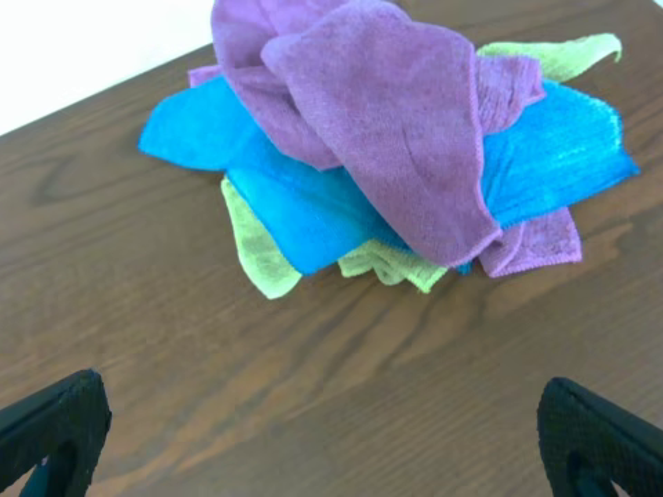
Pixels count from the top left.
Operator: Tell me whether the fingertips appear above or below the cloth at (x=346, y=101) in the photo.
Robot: below
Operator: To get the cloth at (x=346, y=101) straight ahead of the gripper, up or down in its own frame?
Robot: up
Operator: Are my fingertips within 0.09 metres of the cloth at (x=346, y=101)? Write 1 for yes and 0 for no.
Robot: 0
